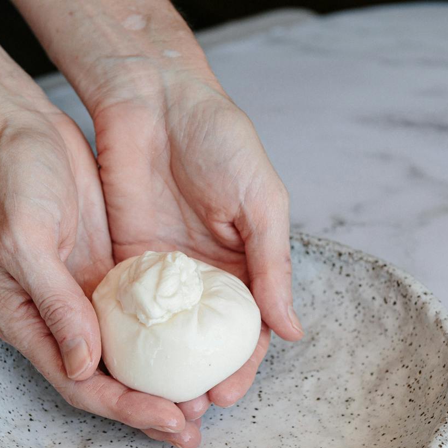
The speckled ceramic bowl @ (259, 445) and the white cheese ball @ (173, 324) are 70 mm apart.
Measured across, the white cheese ball @ (173, 324) comes to 78 mm.
